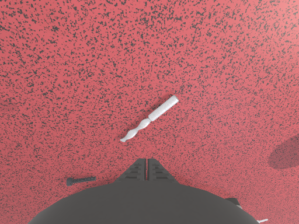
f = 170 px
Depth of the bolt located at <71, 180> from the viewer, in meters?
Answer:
0.247
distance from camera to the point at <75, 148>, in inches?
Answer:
8.6
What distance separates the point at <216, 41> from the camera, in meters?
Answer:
0.157
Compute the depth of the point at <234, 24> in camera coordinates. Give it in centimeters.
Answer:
15.0
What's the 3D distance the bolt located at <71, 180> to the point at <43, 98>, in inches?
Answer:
5.3
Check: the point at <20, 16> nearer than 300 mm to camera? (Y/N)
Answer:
Y.
